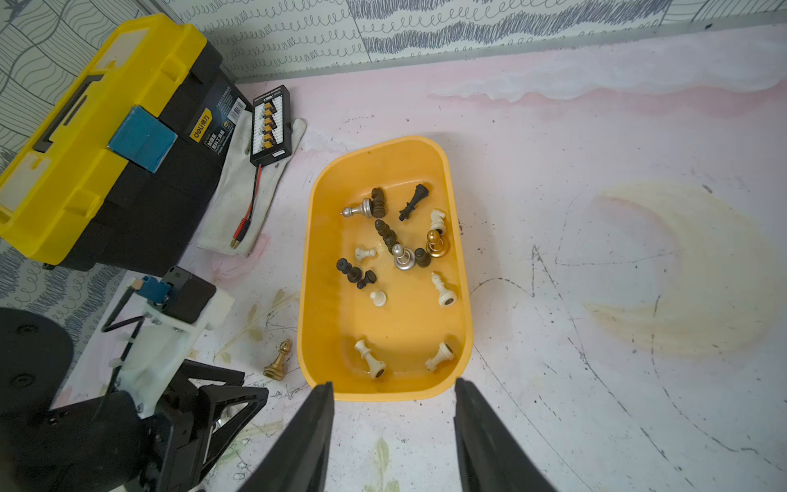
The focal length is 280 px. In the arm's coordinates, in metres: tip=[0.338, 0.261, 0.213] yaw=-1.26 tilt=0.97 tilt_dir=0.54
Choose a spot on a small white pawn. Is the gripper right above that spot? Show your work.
Small white pawn: pixel (444, 354)
Where the gripper would land: (445, 394)
Offset right in the picture ≈ -0.006 m
Offset up in the picture ≈ 0.031 m
Picture right, in the arm's axes = (cos(yaw), sin(yaw)) = (cos(-1.26), sin(-1.26)) = (0.306, -0.952)
Picture up, in the arm's axes = (-sin(yaw), cos(yaw)) = (0.952, 0.306)
Move = offset right × picture right + offset up × picture up = -0.006 × (0.306, -0.952) + 0.031 × (0.952, 0.306) = (0.028, 0.015) m
New position = tip + move = (0.338, 0.261) + (0.028, 0.015) = (0.366, 0.276) m
Length of the move = √(0.028² + 0.015²) = 0.032 m
Lined up (within 0.02 m)? 0.032 ≥ 0.02, so no
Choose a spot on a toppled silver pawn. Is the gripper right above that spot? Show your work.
Toppled silver pawn: pixel (362, 209)
Where the gripper would land: (445, 394)
Offset right in the picture ≈ -0.093 m
Offset up in the picture ≈ 0.193 m
Picture right, in the arm's axes = (cos(yaw), sin(yaw)) = (cos(-1.26), sin(-1.26)) = (0.306, -0.952)
Picture up, in the arm's axes = (-sin(yaw), cos(yaw)) = (0.952, 0.306)
Move = offset right × picture right + offset up × picture up = -0.093 × (0.306, -0.952) + 0.193 × (0.952, 0.306) = (0.155, 0.148) m
New position = tip + move = (0.338, 0.261) + (0.155, 0.148) = (0.493, 0.409) m
Length of the move = √(0.155² + 0.148²) = 0.214 m
Lined up (within 0.02 m)? 0.214 ≥ 0.02, so no
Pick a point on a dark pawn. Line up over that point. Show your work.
Dark pawn: pixel (422, 192)
Where the gripper would land: (445, 394)
Offset right in the picture ≈ -0.016 m
Offset up in the picture ≈ 0.204 m
Picture right, in the arm's axes = (cos(yaw), sin(yaw)) = (cos(-1.26), sin(-1.26)) = (0.306, -0.952)
Picture up, in the arm's axes = (-sin(yaw), cos(yaw)) = (0.952, 0.306)
Move = offset right × picture right + offset up × picture up = -0.016 × (0.306, -0.952) + 0.204 × (0.952, 0.306) = (0.189, 0.078) m
New position = tip + move = (0.338, 0.261) + (0.189, 0.078) = (0.527, 0.339) m
Length of the move = √(0.189² + 0.078²) = 0.204 m
Lined up to begin with (within 0.02 m)? 0.204 ≥ 0.02, so no
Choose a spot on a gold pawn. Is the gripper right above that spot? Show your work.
Gold pawn: pixel (274, 371)
Where the gripper would land: (445, 394)
Offset right in the picture ≈ -0.198 m
Offset up in the picture ≈ 0.019 m
Picture right, in the arm's axes = (cos(yaw), sin(yaw)) = (cos(-1.26), sin(-1.26)) = (0.306, -0.952)
Picture up, in the arm's axes = (-sin(yaw), cos(yaw)) = (0.952, 0.306)
Move = offset right × picture right + offset up × picture up = -0.198 × (0.306, -0.952) + 0.019 × (0.952, 0.306) = (-0.043, 0.194) m
New position = tip + move = (0.338, 0.261) + (-0.043, 0.194) = (0.295, 0.455) m
Length of the move = √((-0.043)² + 0.194²) = 0.199 m
Lined up (within 0.02 m)? 0.199 ≥ 0.02, so no
